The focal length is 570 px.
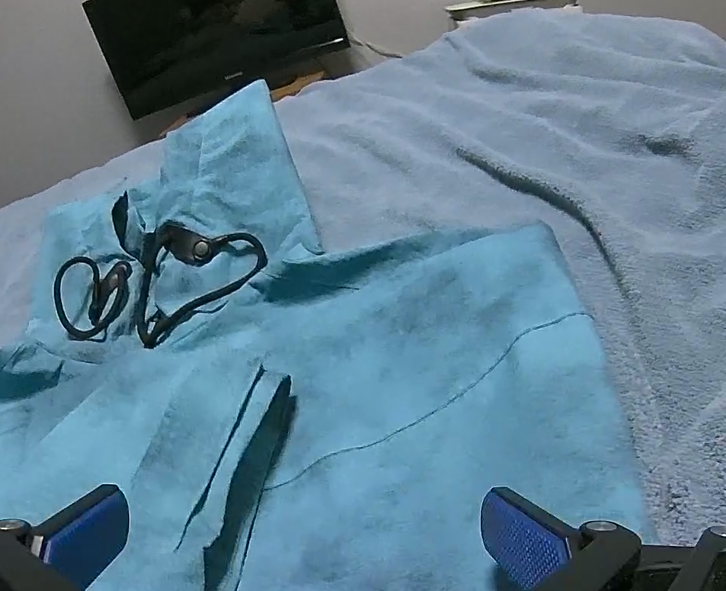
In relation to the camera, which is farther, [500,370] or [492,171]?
[492,171]

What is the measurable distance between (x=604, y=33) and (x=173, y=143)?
57.1 cm

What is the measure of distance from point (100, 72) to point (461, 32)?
4.875 feet

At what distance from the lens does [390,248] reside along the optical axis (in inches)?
15.41

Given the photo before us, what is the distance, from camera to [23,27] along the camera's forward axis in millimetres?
1701

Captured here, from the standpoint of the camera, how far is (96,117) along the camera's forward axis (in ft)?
6.23

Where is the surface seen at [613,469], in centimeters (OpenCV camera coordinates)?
(9.4, 6.1, 18.7)

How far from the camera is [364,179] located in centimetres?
57.0

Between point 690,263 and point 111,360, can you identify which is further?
point 111,360

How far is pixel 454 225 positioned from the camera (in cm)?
44.1

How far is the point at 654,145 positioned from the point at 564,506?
362mm

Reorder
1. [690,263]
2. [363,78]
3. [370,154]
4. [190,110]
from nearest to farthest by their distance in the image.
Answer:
1. [690,263]
2. [370,154]
3. [363,78]
4. [190,110]

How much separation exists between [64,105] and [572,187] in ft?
6.73

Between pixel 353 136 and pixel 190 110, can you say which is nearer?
pixel 353 136

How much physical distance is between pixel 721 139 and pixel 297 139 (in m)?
0.52

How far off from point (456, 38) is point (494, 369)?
2.657 ft

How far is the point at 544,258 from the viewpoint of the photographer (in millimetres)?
307

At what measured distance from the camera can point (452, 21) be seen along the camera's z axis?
1.69 metres

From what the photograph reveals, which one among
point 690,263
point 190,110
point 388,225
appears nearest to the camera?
point 690,263

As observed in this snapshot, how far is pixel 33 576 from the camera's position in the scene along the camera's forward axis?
6.5 centimetres

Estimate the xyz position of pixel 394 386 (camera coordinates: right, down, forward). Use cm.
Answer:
(1.7, 4.7, 29.0)

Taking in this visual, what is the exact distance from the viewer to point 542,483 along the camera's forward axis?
0.657 ft

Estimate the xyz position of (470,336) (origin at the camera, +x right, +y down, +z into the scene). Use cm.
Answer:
(5.7, 2.1, 29.5)
